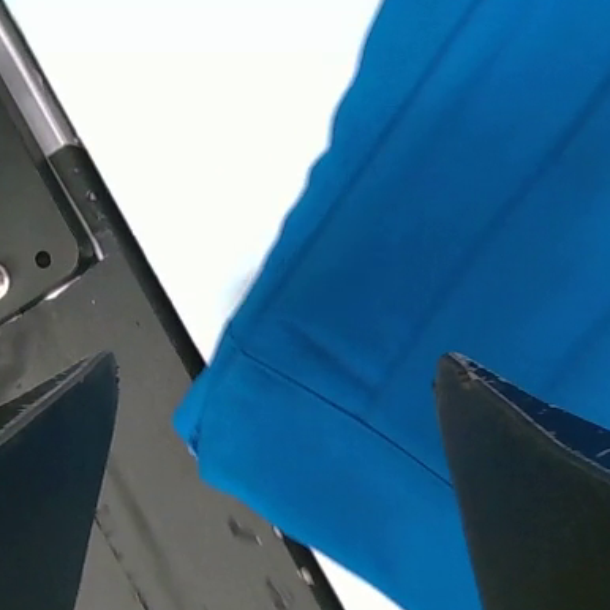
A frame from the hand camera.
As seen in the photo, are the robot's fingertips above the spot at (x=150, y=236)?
no

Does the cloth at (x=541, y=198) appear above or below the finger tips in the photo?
above

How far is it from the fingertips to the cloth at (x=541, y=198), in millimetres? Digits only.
103

